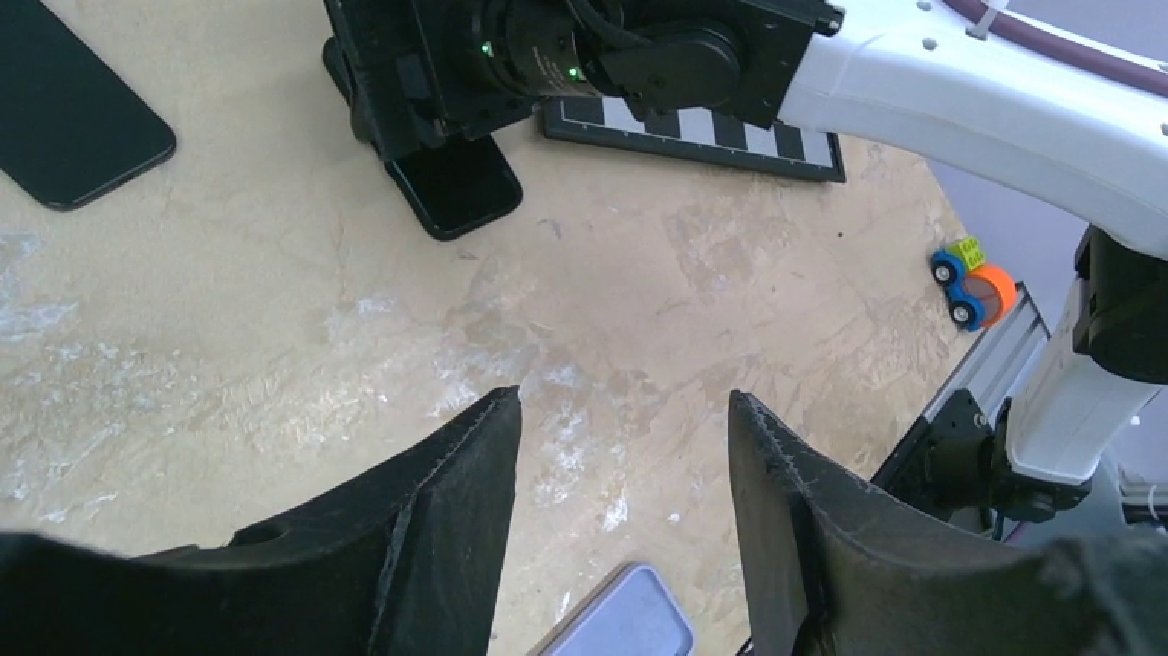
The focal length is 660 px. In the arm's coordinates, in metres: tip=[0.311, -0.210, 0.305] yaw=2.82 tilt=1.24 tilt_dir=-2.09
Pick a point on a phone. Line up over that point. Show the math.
Phone: at (87, 136)
Where the gripper would land: (391, 480)
Gap right in the picture: about -0.178 m
Gap up in the picture: about 0.168 m
Picture right, in the arm's axes = (cos(yaw), sin(yaw)) = (cos(2.82), sin(2.82)) = (-0.949, 0.316)
Picture up, in the arm's axes = (-sin(yaw), cos(yaw)) = (-0.316, -0.949)
Move = gap right * picture right + gap up * picture up = -0.178 * (-0.949, 0.316) + 0.168 * (-0.316, -0.949) = (0.116, -0.216) m
New position = tip + move = (0.311, -0.210) + (0.116, -0.216) = (0.427, -0.426) m
Length of the move = sqrt(0.116^2 + (-0.216)^2) = 0.245 m
Already lined up (within 0.02 m)? 0.245 >= 0.02, so no
